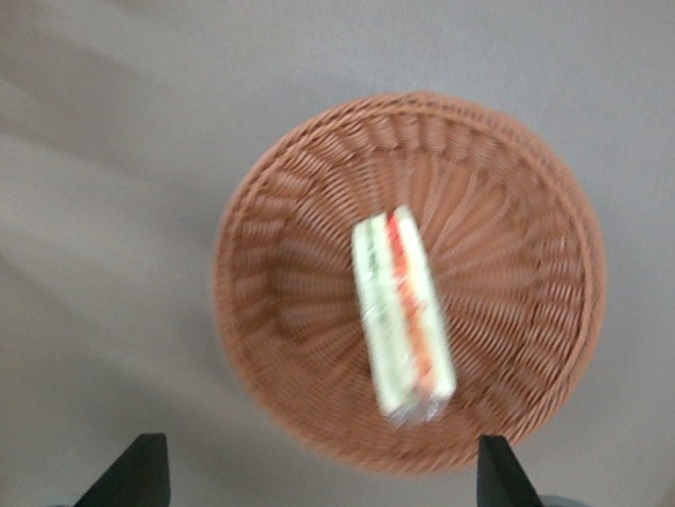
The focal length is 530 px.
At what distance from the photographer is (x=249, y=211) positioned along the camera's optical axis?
0.399m

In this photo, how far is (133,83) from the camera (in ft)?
1.458

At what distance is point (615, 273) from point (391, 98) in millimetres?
238

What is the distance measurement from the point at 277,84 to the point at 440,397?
27.4cm

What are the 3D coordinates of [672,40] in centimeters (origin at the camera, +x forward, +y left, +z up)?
(39.3, -25.7, 16.3)

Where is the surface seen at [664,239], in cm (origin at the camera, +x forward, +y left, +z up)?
(41.7, -26.9, 1.1)

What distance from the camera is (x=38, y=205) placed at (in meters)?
0.471

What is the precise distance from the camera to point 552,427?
45.2 centimetres

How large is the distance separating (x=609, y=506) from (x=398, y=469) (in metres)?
0.212

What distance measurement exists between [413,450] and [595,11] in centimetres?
37.2

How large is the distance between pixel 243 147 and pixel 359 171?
0.327ft

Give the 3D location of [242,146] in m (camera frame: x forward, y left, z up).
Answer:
(0.443, 0.078, 0.088)

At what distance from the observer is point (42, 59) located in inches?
17.70

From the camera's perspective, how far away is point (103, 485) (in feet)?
0.391

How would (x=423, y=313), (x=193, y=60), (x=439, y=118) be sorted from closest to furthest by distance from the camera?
(x=423, y=313) → (x=439, y=118) → (x=193, y=60)

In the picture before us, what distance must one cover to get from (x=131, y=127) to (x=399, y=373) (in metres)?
0.302

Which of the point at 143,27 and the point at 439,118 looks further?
the point at 143,27

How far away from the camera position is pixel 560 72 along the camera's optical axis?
406 mm

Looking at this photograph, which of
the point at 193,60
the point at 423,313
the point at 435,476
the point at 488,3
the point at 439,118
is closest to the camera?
the point at 423,313

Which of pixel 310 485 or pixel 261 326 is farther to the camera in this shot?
pixel 310 485

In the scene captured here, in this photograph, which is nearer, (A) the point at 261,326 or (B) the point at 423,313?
(B) the point at 423,313

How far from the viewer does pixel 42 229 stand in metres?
0.474

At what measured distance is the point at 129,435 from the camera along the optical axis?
1.634ft
